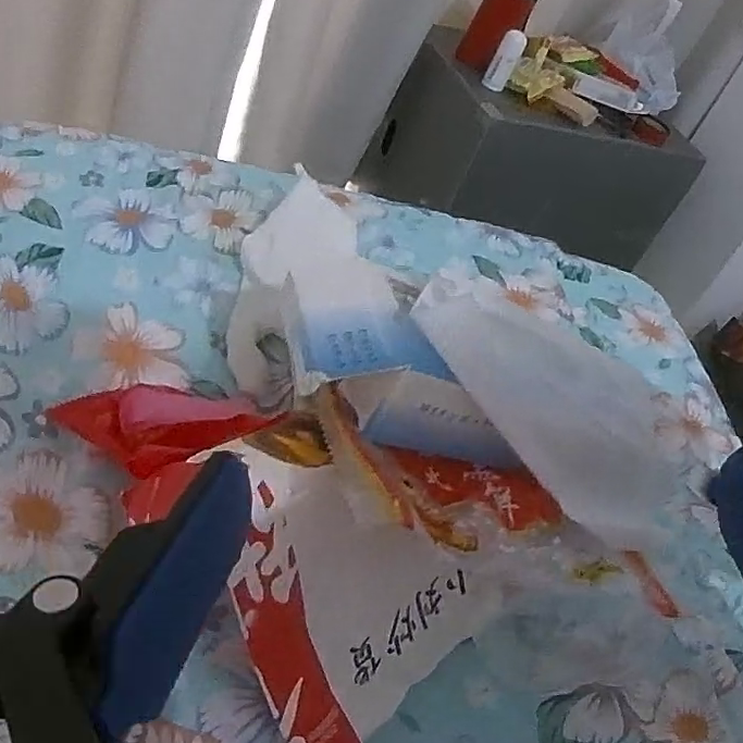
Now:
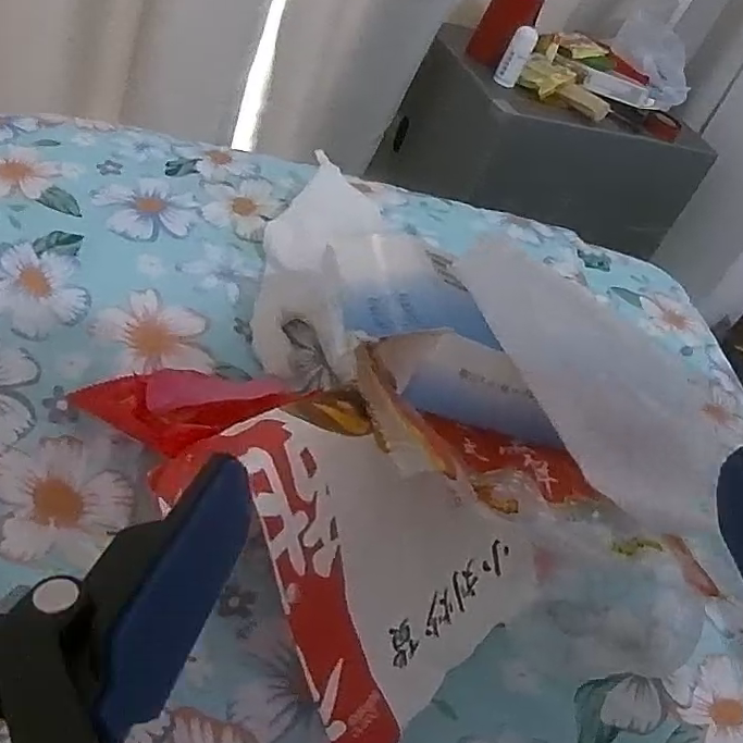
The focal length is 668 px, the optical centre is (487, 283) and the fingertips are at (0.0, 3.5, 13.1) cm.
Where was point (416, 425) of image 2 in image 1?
[372, 464]
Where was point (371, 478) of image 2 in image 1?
[328, 511]
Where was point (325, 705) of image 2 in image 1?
[285, 721]
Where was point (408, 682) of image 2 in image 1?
[369, 698]
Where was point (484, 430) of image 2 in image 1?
[447, 458]
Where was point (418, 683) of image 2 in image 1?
[379, 698]
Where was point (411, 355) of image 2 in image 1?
[371, 391]
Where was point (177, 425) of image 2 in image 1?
[149, 446]
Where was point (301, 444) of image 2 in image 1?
[259, 477]
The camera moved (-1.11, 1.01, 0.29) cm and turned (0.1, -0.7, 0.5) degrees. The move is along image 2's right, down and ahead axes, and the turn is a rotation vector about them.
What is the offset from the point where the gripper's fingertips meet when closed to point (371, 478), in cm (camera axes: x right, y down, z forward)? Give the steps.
In image 1: (328, 511)
Lens distortion: too large to triangulate
Depth ≈ 19.7 cm
Right of the camera ≈ -3.6 cm
Down from the camera ≈ 6.0 cm
From the fingertips = (right, down, depth) - fingertips = (-3.6, 6.0, 19.7) - (0.0, 3.5, 13.1) = (-3.6, 2.5, 6.6) cm
Would closing now pinch that exact spot? no
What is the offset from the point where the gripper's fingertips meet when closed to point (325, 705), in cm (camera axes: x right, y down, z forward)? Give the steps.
In image 1: (285, 721)
Lens distortion: too large to triangulate
Depth ≈ 16.7 cm
Right of the camera ≈ -4.9 cm
Down from the camera ≈ 12.7 cm
From the fingertips = (right, down, depth) - fingertips = (-4.9, 12.7, 16.7) - (0.0, 3.5, 13.1) = (-4.9, 9.2, 3.6) cm
Would closing now pinch that exact spot? no
